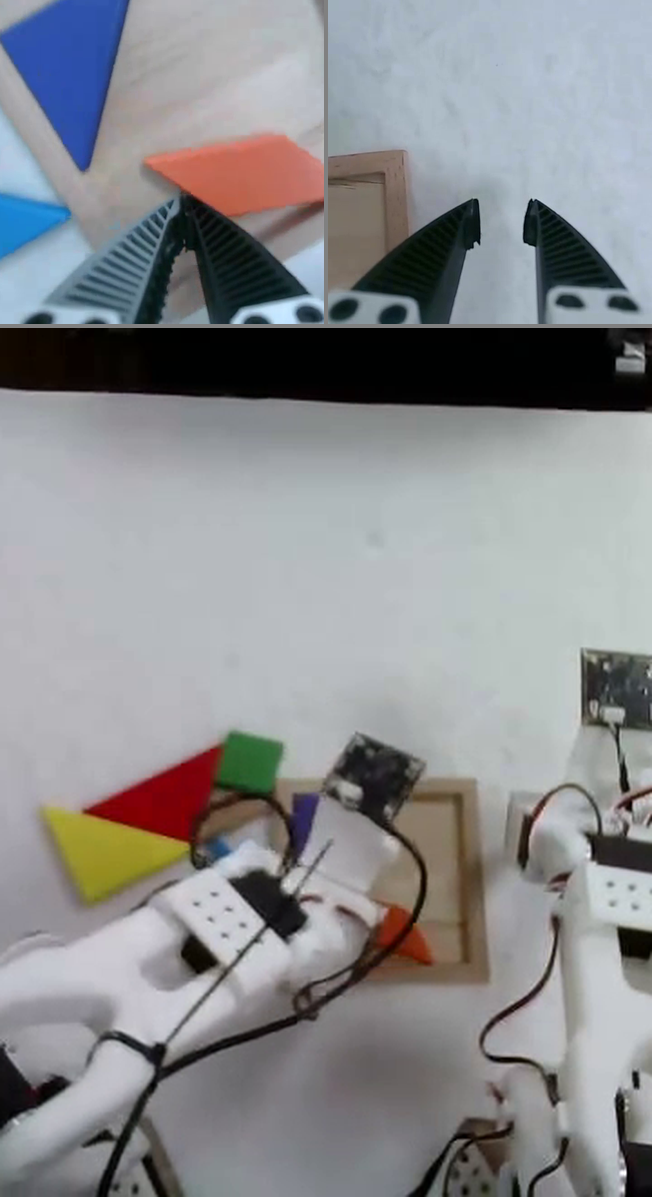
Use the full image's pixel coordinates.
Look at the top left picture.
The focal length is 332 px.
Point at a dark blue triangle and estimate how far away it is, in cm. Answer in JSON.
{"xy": [76, 66], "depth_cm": 10.6}
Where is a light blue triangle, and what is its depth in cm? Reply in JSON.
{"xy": [4, 221], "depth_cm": 11.2}
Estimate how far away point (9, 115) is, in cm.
10.9
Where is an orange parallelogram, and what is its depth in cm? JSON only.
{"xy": [251, 173], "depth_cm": 11.7}
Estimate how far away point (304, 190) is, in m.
0.118
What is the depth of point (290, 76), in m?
0.116
